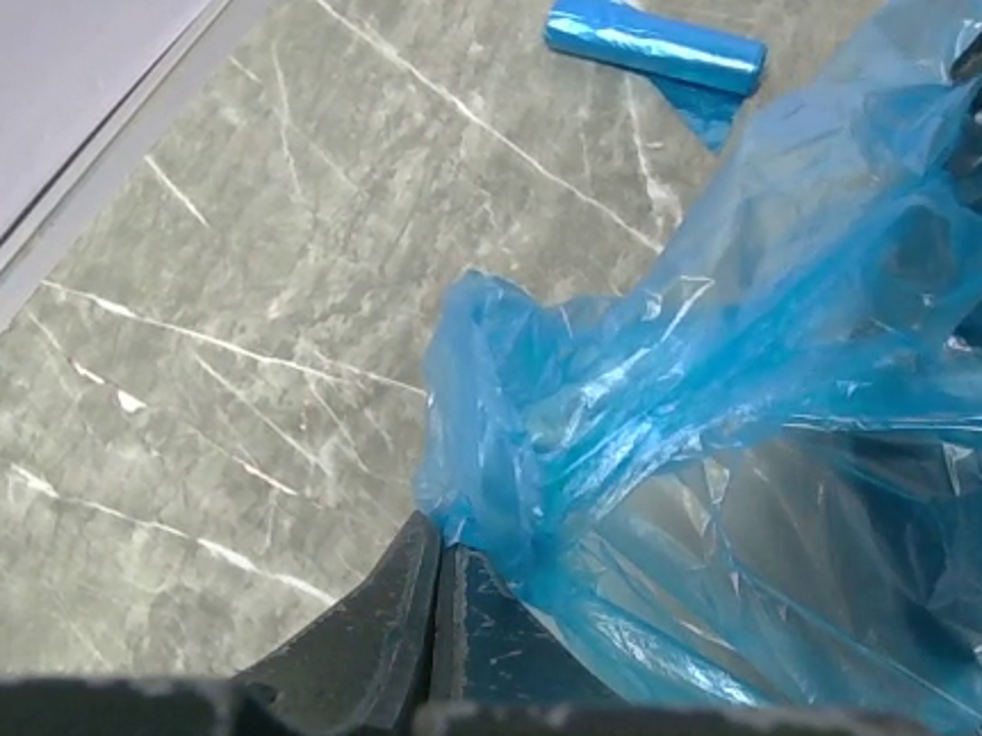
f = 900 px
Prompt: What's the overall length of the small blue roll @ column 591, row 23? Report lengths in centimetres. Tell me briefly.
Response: 12.0 cm end to end.

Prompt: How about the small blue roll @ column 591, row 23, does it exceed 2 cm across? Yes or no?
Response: Yes.

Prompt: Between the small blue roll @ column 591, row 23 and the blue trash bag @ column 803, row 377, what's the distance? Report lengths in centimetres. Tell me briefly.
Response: Best guess: 40.1 cm.

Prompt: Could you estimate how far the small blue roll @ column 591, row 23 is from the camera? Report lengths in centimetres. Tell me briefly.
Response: It's roughly 49.1 cm from the lens.

